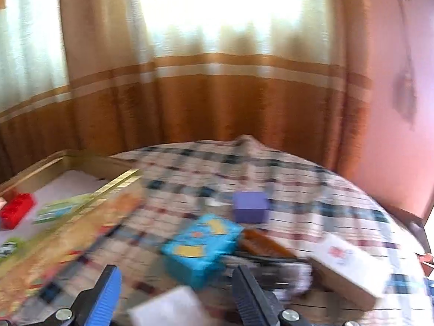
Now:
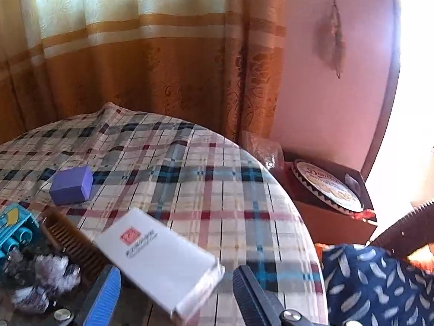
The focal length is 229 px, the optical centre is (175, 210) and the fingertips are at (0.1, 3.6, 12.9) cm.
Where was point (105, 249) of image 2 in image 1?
[322, 260]
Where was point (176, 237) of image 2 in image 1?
[366, 254]
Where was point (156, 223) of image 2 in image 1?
[349, 245]
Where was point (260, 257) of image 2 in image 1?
[398, 272]
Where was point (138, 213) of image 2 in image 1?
[333, 237]
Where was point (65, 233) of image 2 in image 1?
[269, 247]
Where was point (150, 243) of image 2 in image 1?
[353, 257]
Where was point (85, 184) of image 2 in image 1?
[266, 208]
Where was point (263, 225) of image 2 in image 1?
[394, 252]
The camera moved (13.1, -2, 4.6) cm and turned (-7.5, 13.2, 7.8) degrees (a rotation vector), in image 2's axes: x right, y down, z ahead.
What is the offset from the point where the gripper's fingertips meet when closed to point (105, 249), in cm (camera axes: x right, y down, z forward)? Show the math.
Same point in image 1: (322, 260)
Lens distortion: too large to triangulate
Depth ≈ 14.0 cm
Right of the camera ≈ -4.5 cm
Down from the camera ≈ 2.5 cm
Offset = (right, down, depth) − fingertips = (-4.5, 2.5, 14.0) − (0.1, 3.6, 12.9) = (-4.6, -1.1, 1.1) cm
Would closing now pinch that exact spot? maybe
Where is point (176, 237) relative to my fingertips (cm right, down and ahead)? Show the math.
Same point in image 1: (366, 254)
Lens distortion: too large to triangulate
Depth ≈ 13.8 cm
Right of the camera = (x − centre x) × depth ÷ focal length = (176 − 175) × 13.8 ÷ 229 = 0.1 cm
Down from the camera = (y − centre y) × depth ÷ focal length = (237 − 210) × 13.8 ÷ 229 = 1.6 cm
Offset = (right, down, depth) − fingertips = (0.1, 1.6, 13.8) − (0.1, 3.6, 12.9) = (0.0, -2.0, 0.9) cm
Would closing now pinch that exact spot? maybe
